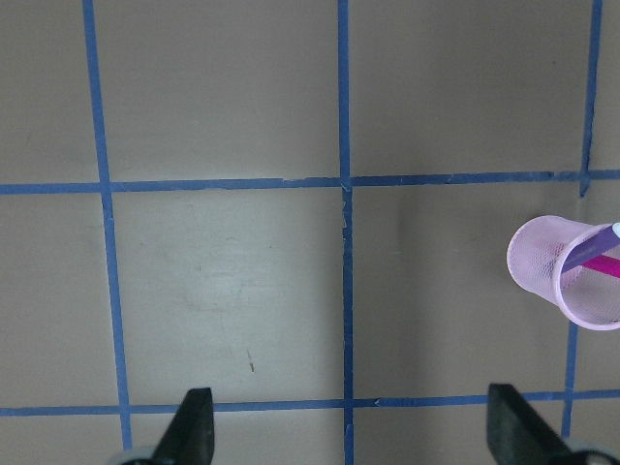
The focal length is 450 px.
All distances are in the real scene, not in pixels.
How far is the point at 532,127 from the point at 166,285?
15.83 inches

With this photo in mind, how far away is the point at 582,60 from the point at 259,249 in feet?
1.210

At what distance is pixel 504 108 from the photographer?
0.442 meters

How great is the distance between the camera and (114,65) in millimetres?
430

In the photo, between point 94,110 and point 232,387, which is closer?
point 94,110

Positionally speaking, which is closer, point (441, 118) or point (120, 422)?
point (441, 118)

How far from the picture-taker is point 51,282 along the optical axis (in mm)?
460

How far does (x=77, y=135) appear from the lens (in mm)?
439

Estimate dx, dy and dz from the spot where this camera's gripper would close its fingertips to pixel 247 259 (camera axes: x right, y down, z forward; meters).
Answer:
(-0.079, -0.032, 0.301)

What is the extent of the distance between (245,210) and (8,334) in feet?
0.926

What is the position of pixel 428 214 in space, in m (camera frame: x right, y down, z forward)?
(0.118, -0.020, 0.457)

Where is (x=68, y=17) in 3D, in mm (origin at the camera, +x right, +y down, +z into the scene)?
(-231, -205, 423)

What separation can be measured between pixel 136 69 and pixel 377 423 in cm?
44.2

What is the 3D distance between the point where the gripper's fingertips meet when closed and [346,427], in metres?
0.366

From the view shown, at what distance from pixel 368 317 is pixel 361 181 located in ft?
0.466

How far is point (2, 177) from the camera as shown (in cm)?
44.4

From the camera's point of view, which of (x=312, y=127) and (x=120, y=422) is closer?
(x=312, y=127)

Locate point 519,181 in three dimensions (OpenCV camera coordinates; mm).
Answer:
(209, -53, 453)

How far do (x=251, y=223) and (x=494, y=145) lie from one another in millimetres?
255

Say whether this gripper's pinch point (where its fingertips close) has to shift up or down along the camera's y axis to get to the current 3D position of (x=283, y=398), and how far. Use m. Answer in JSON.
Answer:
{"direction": "down", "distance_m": 0.120}

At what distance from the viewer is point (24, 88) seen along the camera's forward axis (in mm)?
432

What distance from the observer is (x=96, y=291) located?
1.518 ft

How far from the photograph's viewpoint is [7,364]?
1.553 ft

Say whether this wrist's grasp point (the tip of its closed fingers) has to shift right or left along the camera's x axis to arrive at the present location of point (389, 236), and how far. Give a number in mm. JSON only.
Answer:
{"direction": "right", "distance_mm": 67}

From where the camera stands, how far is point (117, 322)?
0.468 metres
